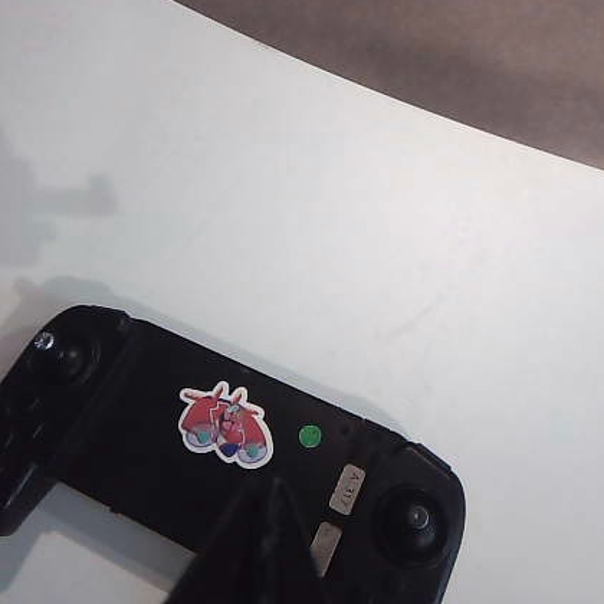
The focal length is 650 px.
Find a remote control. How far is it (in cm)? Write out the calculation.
Position in the image: (114, 409)
Edge pixels: (189, 549), (227, 358)
Apparent size = sqrt((227 - 189)**2 + (549 - 358)**2) = 195 px
True size ~ 8.3 cm
Depth = focal length * true size / apparent size = 650 * 8.3 / 195 = 27.7 cm
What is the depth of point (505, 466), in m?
0.306
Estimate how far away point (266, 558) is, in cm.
9.0
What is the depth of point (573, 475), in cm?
30.3
